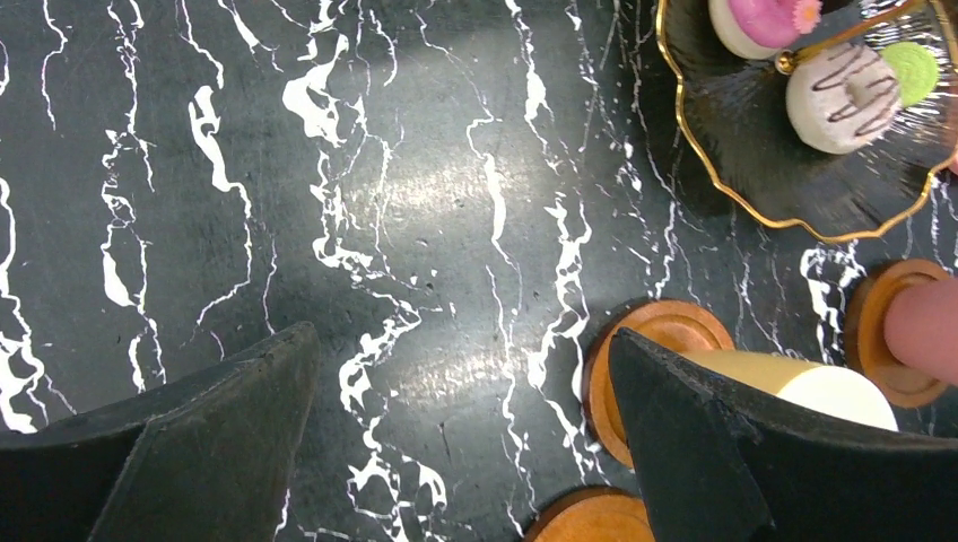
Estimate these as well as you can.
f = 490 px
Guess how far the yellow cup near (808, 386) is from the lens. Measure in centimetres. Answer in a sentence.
The yellow cup near (808, 386) sits 20.6cm from the camera.

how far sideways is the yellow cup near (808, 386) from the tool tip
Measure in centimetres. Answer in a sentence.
The lateral shift required before the jaws line up with the yellow cup near (808, 386) is 14.6cm to the right.

